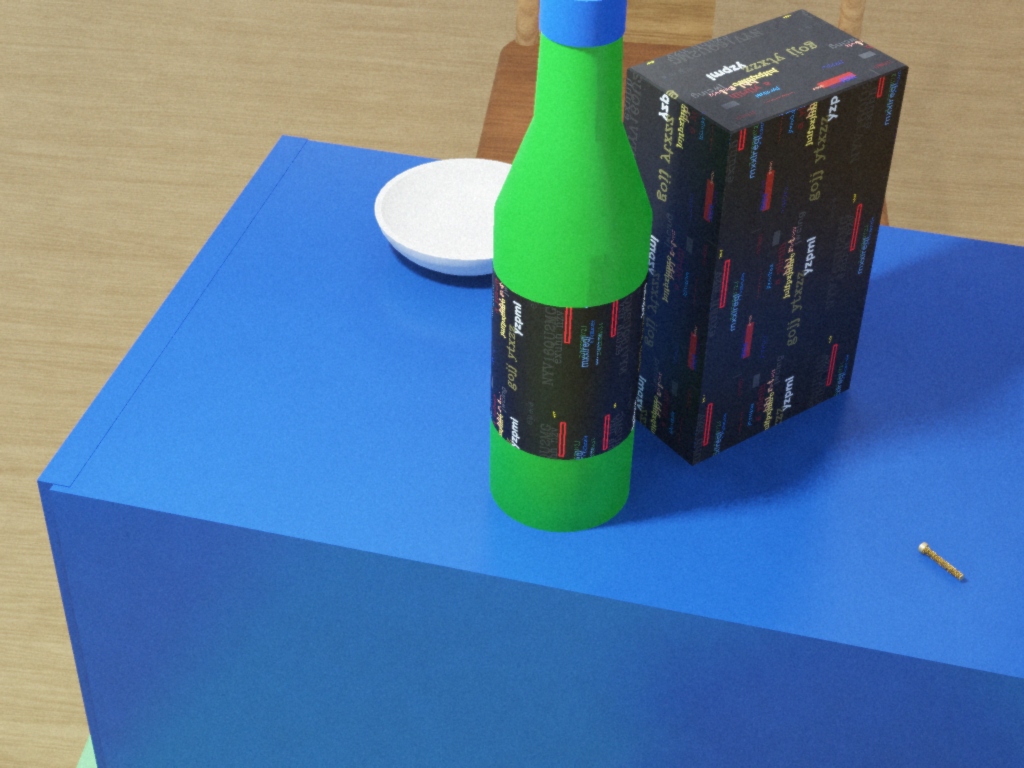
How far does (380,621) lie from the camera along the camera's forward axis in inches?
27.94

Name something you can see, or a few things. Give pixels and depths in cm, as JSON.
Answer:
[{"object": "bolt", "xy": [940, 560], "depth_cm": 68.3}, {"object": "box", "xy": [757, 223], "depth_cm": 66.5}]

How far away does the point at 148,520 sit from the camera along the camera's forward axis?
70.7 centimetres

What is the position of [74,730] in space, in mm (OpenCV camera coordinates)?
(-462, 366, 1777)

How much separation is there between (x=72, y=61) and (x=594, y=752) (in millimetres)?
2452

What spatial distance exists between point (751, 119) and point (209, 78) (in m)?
2.377

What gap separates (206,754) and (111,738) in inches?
1.94

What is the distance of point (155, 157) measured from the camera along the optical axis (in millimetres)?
2685

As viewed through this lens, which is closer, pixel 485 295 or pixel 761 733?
pixel 761 733

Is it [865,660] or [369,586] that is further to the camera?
[369,586]

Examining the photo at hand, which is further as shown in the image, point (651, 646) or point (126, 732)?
point (126, 732)

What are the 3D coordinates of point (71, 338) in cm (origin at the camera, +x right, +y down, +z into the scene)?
(-60.5, -6.2, 230.9)

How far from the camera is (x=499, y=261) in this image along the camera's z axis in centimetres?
63.4

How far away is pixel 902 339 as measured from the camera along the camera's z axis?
2.642 feet

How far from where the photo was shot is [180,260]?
246.1 centimetres

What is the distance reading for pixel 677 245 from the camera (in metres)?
0.680

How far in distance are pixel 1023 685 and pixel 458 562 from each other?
22.4 cm

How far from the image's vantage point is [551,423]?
66.0 cm
